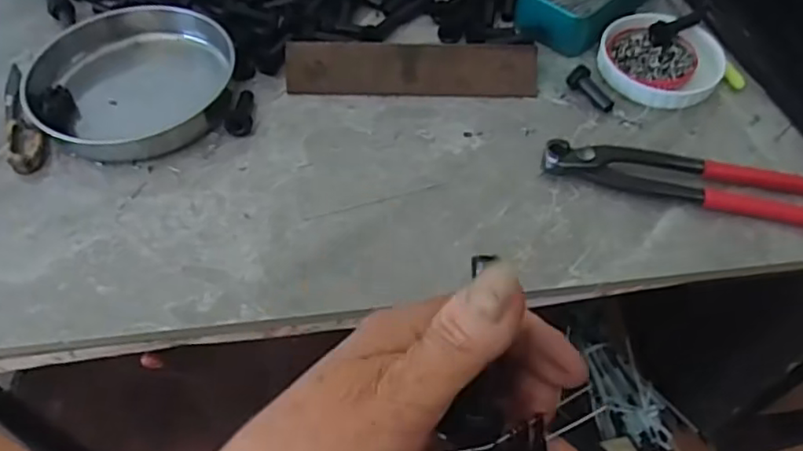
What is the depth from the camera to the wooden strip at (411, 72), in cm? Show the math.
Opposite edges: (284, 68), (537, 71)
Real span parallel to the image plane ≈ 18.4 cm
Apparent span = √((537 - 284)² + (71 - 68)²) = 253 px
Focal length ≈ 620 px
Distance = focal length × real span / apparent span = 620 × 18.4 / 253 = 45.1 cm
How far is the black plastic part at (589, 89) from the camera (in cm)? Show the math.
Opposite edges: (570, 72), (613, 105)
Real span parallel to the image plane ≈ 3.9 cm
Apparent span = √((613 - 570)² + (105 - 72)²) = 54 px
Distance = focal length × real span / apparent span = 620 × 3.9 / 54 = 44.8 cm
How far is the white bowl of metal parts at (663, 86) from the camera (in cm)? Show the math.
Opposite edges: (596, 60), (727, 60)
Real span parallel to the image plane ≈ 9.8 cm
Apparent span = 727 - 596 = 131 px
Distance = focal length × real span / apparent span = 620 × 9.8 / 131 = 46.4 cm
